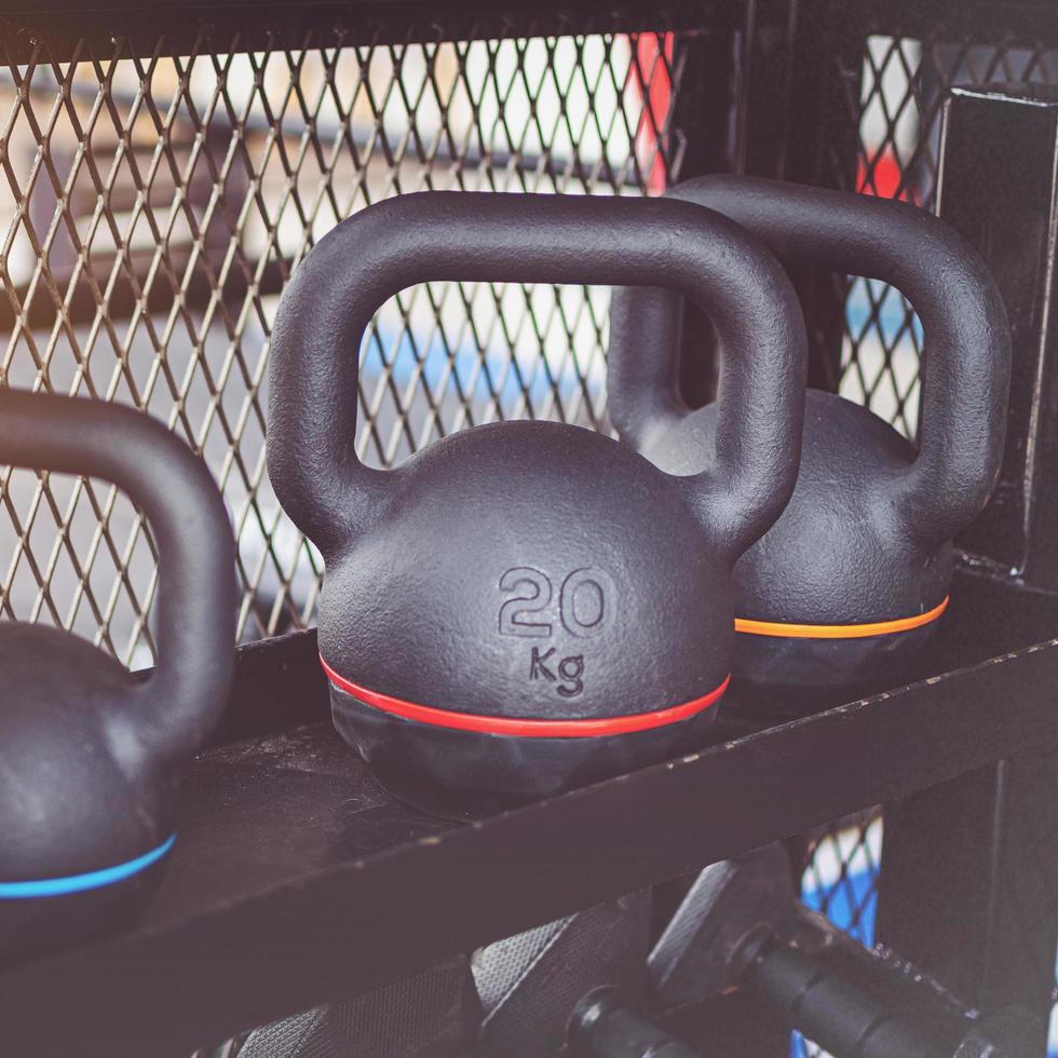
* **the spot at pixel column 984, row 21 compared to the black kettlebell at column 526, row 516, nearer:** black kettlebell at column 526, row 516
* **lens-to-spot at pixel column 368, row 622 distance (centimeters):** 115.4
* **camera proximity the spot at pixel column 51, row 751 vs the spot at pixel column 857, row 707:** spot at pixel column 51, row 751
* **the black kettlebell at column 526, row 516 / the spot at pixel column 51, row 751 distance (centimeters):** 23.2
